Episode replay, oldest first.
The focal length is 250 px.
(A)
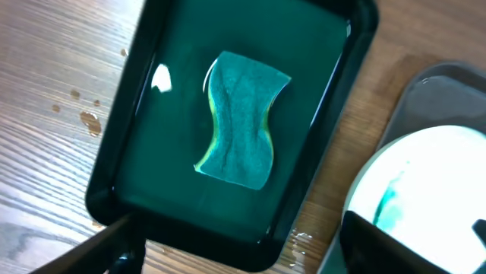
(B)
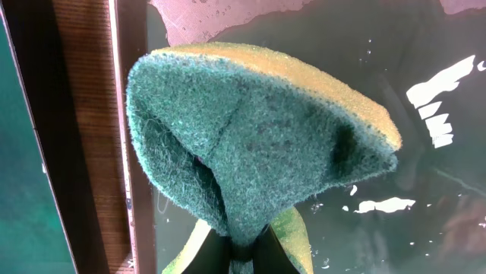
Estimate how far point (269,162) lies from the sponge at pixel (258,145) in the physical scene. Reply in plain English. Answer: Going straight from the sponge at pixel (258,145) to point (269,162) covers 6 millimeters.
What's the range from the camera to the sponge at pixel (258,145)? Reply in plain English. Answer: The distance between the camera and the sponge at pixel (258,145) comes out to 61 millimeters.
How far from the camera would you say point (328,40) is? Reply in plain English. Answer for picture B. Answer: Relative to the camera, point (328,40) sits at a depth of 141 millimeters.
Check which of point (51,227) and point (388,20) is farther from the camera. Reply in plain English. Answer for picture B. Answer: Depth comparison of point (51,227) and point (388,20): the farther is point (51,227).
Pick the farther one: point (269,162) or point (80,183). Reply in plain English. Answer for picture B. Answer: Given point (269,162) and point (80,183), the farther one from the lens is point (80,183).
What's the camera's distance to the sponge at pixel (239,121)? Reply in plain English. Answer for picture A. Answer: The estimated depth of the sponge at pixel (239,121) from the camera is 220 millimeters.
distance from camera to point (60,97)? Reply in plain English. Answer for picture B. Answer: Point (60,97) is at a depth of 137 millimeters.
